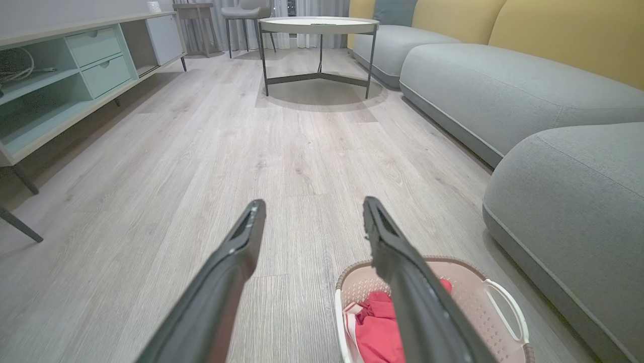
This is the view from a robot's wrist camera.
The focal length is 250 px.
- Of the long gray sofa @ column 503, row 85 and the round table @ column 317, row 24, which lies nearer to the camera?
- It's the long gray sofa.
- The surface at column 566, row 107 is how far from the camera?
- That's 71.8 centimeters.
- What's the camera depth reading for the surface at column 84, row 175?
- 100.9 centimeters from the camera.
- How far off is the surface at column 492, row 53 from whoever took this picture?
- Roughly 122.4 centimeters from the viewpoint.
